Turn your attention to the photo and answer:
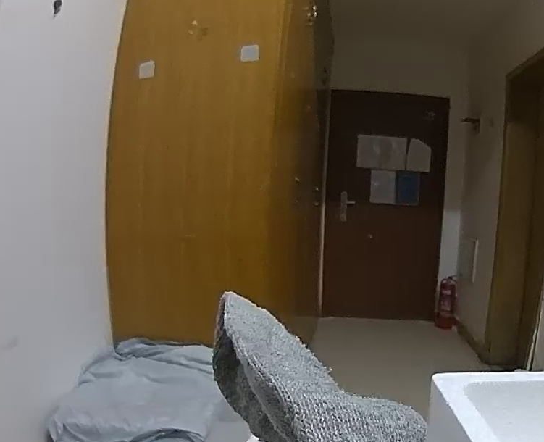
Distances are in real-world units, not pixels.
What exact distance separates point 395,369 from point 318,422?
2.84 m

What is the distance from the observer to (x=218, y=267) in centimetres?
146.2

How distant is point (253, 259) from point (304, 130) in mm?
1086

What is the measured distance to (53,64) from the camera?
1.15 m

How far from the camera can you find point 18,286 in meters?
1.05

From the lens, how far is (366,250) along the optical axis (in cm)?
390.2

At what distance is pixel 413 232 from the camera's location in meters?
3.83

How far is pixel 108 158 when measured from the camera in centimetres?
151.9

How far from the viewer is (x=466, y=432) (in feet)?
0.72

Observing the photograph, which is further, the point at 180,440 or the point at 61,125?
the point at 61,125

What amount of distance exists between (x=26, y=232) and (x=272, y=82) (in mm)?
850

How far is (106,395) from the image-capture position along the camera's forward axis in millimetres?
1181

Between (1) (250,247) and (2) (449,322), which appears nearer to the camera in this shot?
(1) (250,247)

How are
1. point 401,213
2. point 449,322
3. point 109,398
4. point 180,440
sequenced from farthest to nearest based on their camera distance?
point 401,213 → point 449,322 → point 109,398 → point 180,440

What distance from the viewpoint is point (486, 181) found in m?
3.03

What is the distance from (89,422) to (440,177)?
348.4 centimetres

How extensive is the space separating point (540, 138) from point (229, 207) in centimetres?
196.0

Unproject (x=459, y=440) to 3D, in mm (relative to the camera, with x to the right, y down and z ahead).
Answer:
(112, 130, 228)

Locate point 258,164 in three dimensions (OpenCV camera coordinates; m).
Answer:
(-0.048, -0.180, 1.426)

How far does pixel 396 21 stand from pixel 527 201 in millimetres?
1888

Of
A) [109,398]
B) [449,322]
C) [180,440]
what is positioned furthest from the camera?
[449,322]

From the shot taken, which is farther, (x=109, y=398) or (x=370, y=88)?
(x=370, y=88)

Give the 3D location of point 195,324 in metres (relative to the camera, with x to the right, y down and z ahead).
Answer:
(-0.265, 0.340, 1.487)
